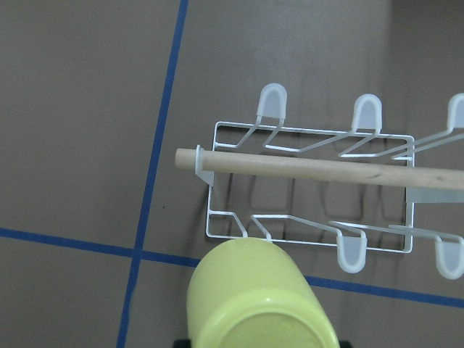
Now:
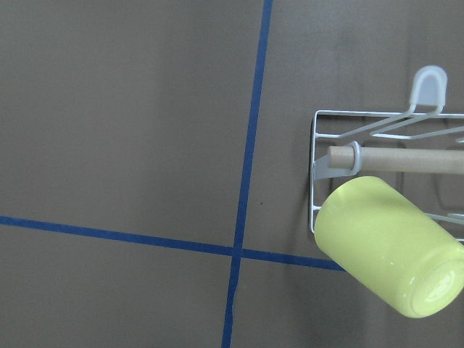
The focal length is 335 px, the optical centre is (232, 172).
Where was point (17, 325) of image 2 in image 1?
out of view
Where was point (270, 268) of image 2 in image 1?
[168, 270]
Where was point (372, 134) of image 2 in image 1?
[264, 145]
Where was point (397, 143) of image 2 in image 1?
[290, 155]
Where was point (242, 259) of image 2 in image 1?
[142, 260]
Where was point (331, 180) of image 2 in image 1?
[229, 187]
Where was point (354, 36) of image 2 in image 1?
[256, 56]
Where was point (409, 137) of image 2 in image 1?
[298, 150]
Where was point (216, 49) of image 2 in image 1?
[129, 59]
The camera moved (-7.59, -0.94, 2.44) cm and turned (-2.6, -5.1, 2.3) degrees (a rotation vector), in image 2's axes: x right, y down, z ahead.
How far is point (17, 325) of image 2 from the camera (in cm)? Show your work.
Same point in image 1: out of view, so can't triangulate
Estimated depth ≈ 39.4 cm
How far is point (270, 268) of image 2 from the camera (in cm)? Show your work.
Same point in image 1: (168, 270)
Lens distortion: small
Without the rotation = (168, 270) rotated by (2.6, 5.1, -2.3) degrees = (203, 254)
Parallax in x = 203 − 270 = -67 px
Pixels from centre = 203 − 232 = -29 px
Depth = (focal length × move right − pixels from centre × move ahead) ÷ parallax = (335 × (-7.59) − (-29) × 2.44) ÷ (-67) = (-2542.65 − (-70.76)) ÷ (-67) = -2471.89 ÷ (-67) = 36.9 cm
